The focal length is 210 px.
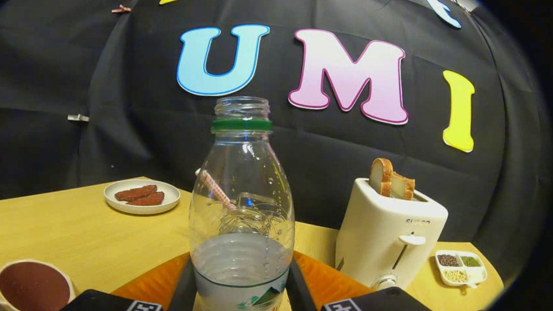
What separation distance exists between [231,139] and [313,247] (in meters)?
0.35

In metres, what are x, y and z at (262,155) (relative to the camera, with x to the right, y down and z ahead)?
(-0.007, 0.000, 0.106)

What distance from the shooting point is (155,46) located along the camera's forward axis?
2.161ft

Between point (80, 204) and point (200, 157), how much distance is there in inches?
15.64

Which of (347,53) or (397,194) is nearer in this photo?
(397,194)

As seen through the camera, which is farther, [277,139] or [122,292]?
[277,139]

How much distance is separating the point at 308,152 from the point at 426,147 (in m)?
0.35

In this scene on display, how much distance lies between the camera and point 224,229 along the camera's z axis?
95 millimetres

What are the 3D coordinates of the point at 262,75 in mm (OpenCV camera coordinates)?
(-34, -263, 575)

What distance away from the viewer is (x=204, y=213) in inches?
3.87

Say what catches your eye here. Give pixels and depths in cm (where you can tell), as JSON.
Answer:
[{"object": "plate", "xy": [142, 196], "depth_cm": 44.8}, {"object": "orange mat", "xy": [329, 282], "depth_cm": 9.5}, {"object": "wooden table", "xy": [81, 230], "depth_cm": 24.4}, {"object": "toaster", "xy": [389, 236], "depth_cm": 19.7}, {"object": "small divided dish", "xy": [461, 268]}, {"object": "bottle", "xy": [241, 230], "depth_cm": 9.6}]

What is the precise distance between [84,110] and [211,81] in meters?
0.64

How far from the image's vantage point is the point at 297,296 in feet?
0.29

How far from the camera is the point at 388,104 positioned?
509mm

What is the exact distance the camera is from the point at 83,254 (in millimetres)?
185

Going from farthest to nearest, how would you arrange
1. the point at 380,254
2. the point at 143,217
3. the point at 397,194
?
the point at 143,217 → the point at 397,194 → the point at 380,254

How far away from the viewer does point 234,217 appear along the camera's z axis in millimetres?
96

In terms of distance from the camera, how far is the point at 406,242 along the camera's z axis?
7.13 inches
